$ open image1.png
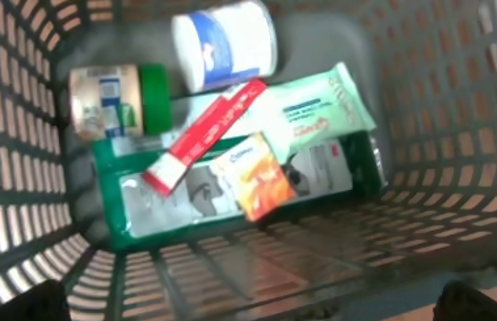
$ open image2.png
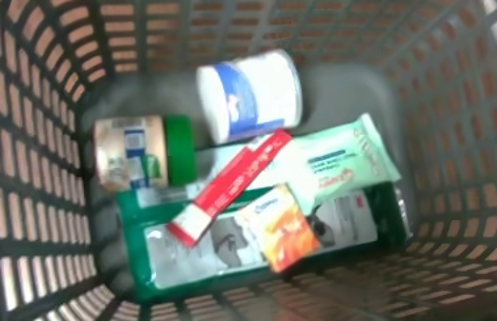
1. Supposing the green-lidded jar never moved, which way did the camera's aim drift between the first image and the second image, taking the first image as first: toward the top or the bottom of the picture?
The top
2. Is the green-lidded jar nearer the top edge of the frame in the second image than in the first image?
No
